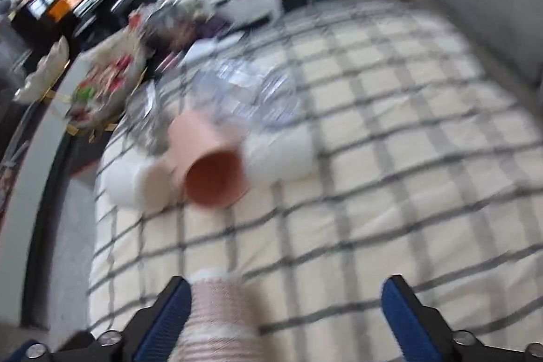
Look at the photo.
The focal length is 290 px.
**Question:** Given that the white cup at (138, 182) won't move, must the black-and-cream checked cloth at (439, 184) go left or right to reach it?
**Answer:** left

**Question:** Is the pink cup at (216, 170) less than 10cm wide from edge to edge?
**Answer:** yes

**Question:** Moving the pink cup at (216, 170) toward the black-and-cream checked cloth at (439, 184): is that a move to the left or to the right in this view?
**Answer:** right

